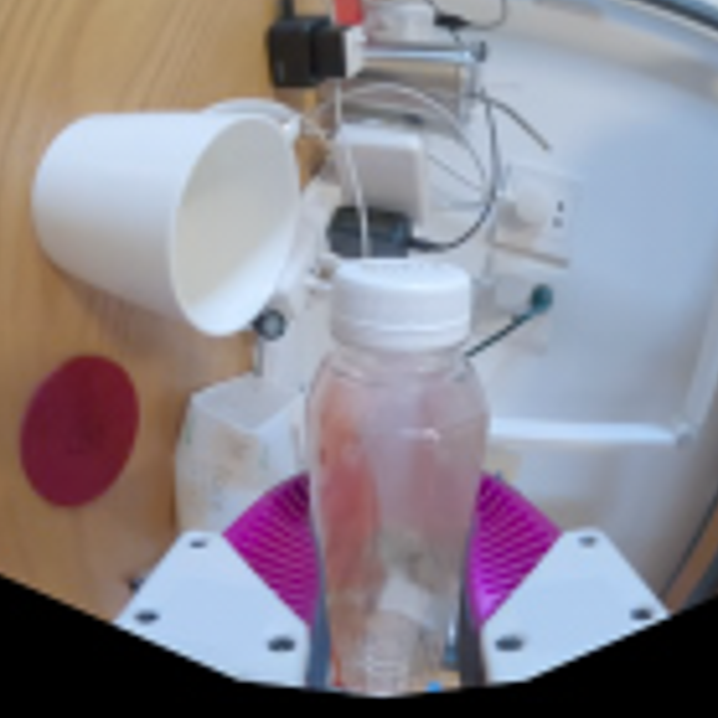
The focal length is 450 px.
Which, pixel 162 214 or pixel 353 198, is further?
pixel 353 198

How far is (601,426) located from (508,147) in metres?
0.284

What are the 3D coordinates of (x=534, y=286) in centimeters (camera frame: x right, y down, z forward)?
(16.8, -6.6, 40.6)

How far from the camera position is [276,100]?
0.267 meters

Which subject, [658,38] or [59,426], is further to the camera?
[658,38]

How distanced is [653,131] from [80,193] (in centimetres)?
48.8

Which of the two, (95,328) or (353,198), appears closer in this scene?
(95,328)

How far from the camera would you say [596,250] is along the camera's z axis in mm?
391

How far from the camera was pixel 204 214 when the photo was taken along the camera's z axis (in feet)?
0.596

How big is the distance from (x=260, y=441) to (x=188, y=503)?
8.1cm

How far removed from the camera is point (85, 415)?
0.198 m

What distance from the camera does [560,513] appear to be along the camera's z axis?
17.82 inches

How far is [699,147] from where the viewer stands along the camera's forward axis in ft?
1.094

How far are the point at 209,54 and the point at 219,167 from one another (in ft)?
0.300

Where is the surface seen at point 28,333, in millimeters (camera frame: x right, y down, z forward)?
(-141, -4, 153)

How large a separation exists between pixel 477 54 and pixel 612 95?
197 mm

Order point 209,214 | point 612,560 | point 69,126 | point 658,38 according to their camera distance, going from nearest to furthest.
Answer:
point 612,560 → point 69,126 → point 209,214 → point 658,38

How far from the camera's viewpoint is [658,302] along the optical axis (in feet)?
1.254

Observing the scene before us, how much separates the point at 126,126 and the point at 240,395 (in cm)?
21.3

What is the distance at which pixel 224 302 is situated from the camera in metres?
0.166

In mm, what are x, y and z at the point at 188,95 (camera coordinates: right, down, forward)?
(-91, -132, 193)

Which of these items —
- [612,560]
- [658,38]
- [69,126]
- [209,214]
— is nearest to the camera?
[612,560]

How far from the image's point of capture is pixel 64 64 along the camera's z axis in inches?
4.65
